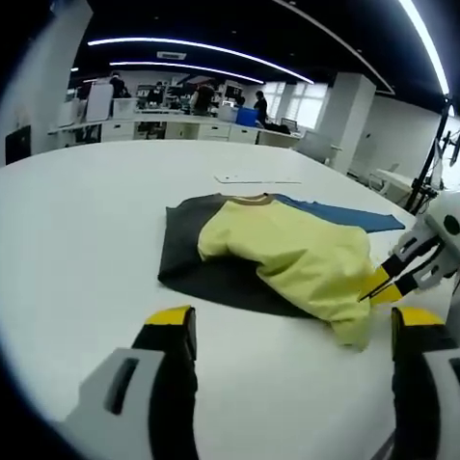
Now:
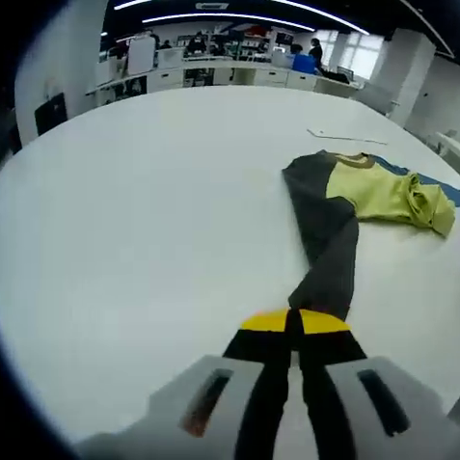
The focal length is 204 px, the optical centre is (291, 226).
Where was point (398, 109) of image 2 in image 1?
[341, 154]
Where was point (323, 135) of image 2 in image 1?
[229, 181]
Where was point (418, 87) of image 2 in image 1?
[359, 129]
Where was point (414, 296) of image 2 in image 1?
[292, 326]
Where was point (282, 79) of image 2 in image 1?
[224, 133]
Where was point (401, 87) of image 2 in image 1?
[343, 131]
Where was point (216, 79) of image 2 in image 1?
[167, 133]
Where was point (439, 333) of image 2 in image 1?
[333, 367]
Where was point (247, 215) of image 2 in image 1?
[129, 250]
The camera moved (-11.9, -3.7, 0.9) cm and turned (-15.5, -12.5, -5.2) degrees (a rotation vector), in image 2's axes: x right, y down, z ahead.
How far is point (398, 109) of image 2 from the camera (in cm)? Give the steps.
Same point in image 1: (341, 154)
Lens distortion: too large to triangulate
Depth ~ 326.0 cm
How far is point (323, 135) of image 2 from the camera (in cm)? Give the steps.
Same point in image 1: (229, 181)
Lens distortion: too large to triangulate
Depth ~ 47.5 cm
